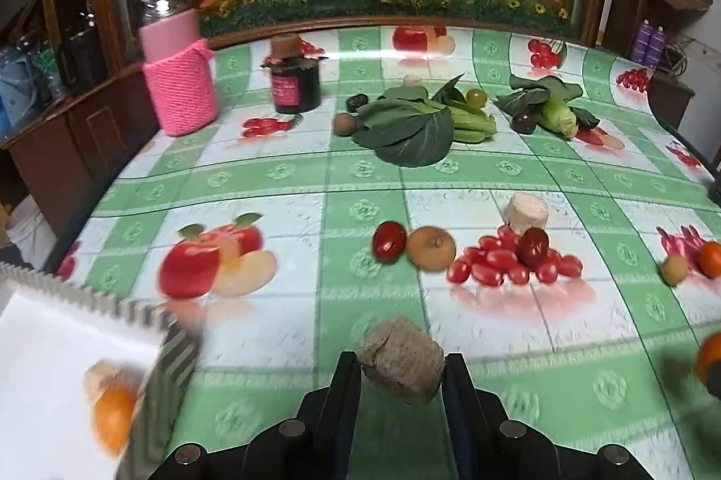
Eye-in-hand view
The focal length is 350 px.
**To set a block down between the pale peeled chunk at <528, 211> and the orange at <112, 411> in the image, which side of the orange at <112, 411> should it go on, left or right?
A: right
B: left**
A

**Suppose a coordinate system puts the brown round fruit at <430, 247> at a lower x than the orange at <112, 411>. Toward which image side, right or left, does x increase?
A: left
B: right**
A

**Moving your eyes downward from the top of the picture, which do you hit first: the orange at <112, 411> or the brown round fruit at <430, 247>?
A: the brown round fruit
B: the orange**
A

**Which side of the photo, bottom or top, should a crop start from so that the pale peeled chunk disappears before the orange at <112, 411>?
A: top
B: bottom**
A

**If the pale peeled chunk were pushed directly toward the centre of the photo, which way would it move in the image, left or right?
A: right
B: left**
B

